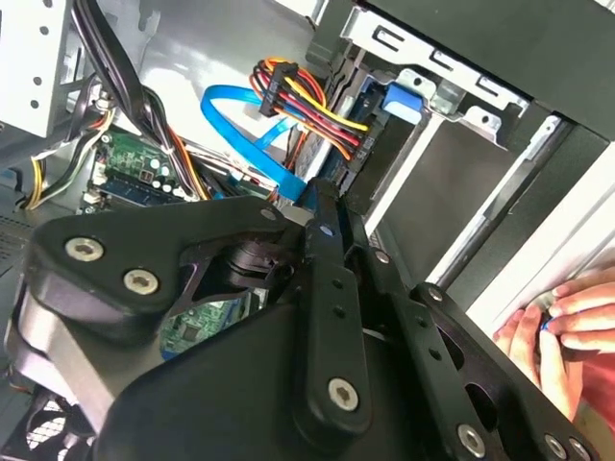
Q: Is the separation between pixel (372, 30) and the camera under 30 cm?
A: Yes.
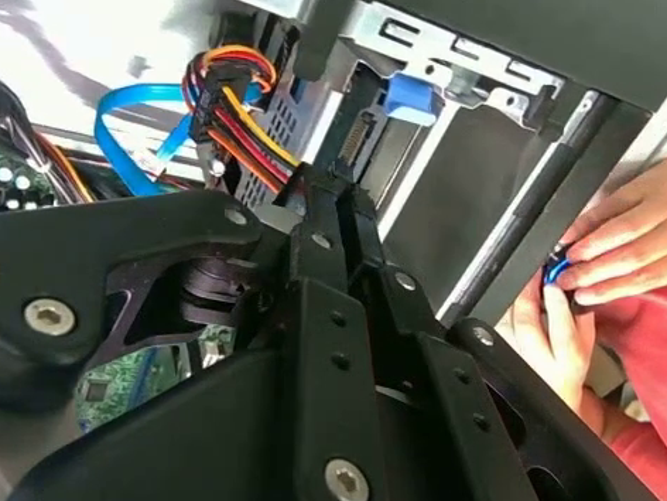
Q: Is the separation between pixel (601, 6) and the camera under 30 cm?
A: Yes.
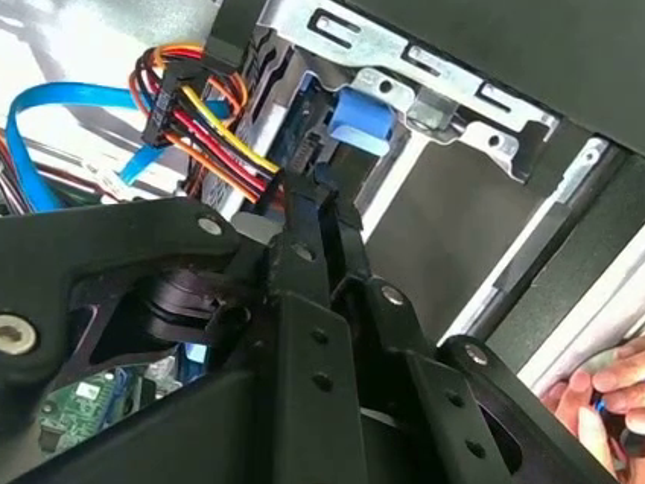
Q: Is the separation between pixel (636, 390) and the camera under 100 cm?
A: Yes.
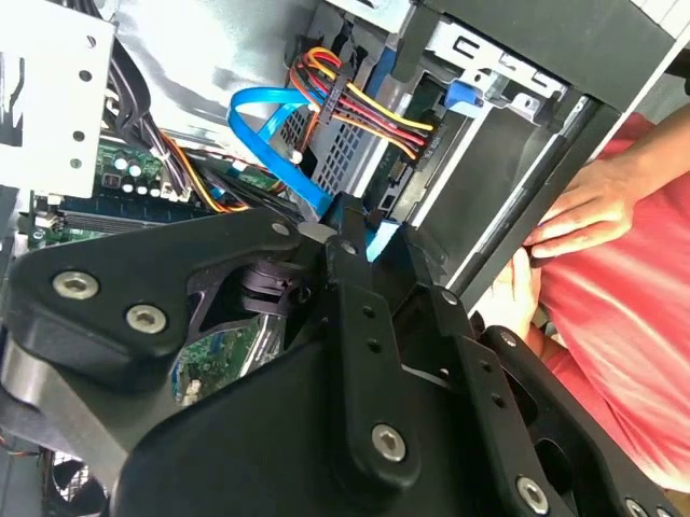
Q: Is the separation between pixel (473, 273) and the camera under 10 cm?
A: No.
